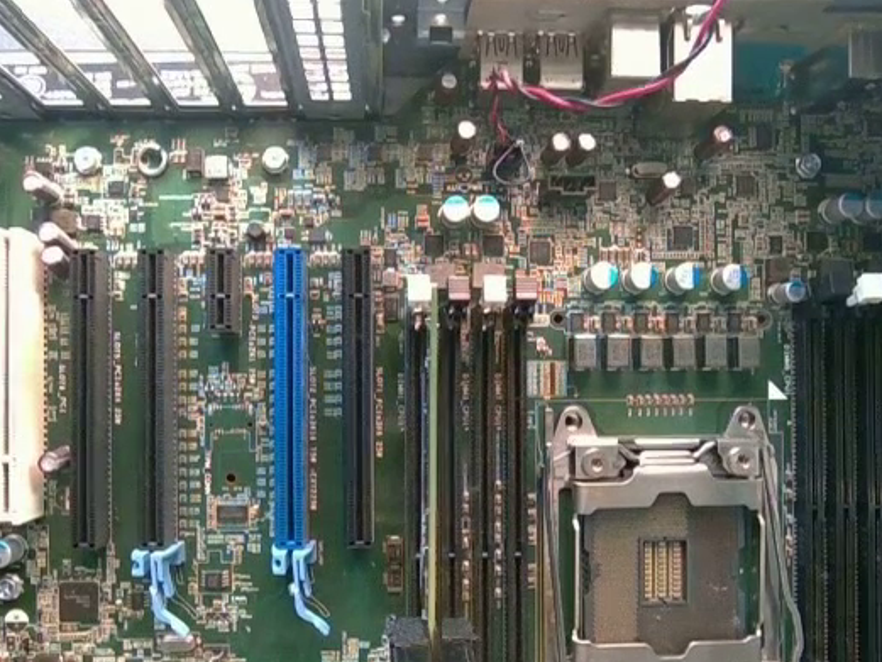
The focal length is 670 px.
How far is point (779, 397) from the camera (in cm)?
21.5
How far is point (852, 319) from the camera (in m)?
0.210
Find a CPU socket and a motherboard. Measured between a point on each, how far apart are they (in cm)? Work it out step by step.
CPU socket: pixel (671, 559), depth ≈ 21.1 cm
Motherboard: pixel (231, 307), depth ≈ 20.2 cm
Difference in the image plane ≈ 15.8 cm
Depth difference = 21.1 − 20.2 = 0.9 cm
Distance = √(difference in the image plane² + depth difference²) = √(15.8² + 0.9²) = 15.8 cm
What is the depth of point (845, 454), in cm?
21.3
